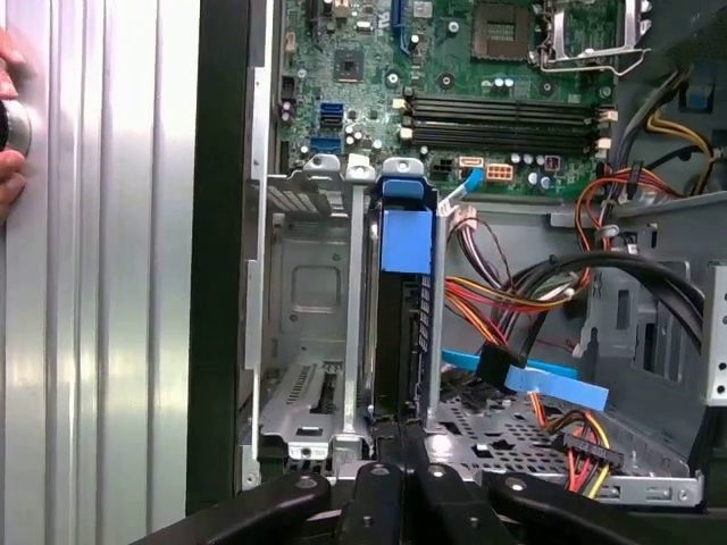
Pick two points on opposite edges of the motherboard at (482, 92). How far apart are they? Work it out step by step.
Actual size ≈ 24.1 cm
Edges: (281, 81), (611, 100)
Apparent size = √((611 - 281)² + (100 - 81)²) = 331 px
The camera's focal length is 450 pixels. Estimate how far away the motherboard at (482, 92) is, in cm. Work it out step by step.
Distance from the camera = focal length · actual size / apparent size = 450 · 24.1 / 331 = 32.8 cm
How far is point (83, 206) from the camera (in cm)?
34.0
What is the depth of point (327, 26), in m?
0.318
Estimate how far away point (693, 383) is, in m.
0.240
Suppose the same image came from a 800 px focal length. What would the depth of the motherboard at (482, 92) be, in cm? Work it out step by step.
Distance from the camera = focal length · actual size / apparent size = 800 · 24.1 / 331 = 58.2 cm
